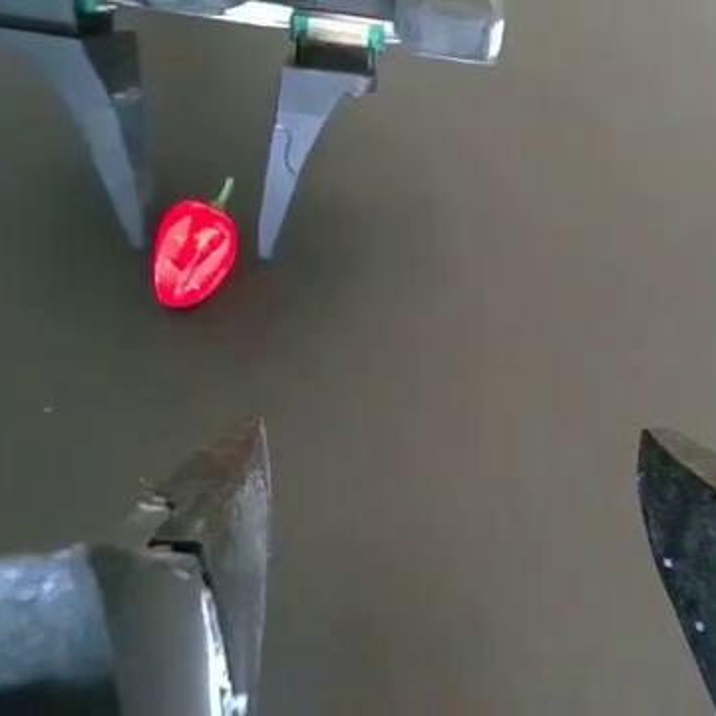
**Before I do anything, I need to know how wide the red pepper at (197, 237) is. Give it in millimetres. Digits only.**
29

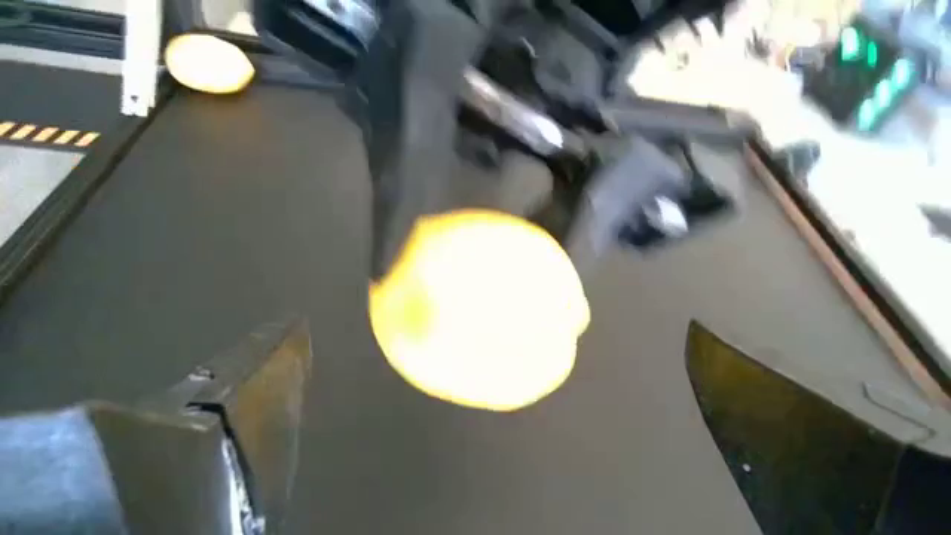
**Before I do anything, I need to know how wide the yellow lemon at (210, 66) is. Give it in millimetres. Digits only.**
59

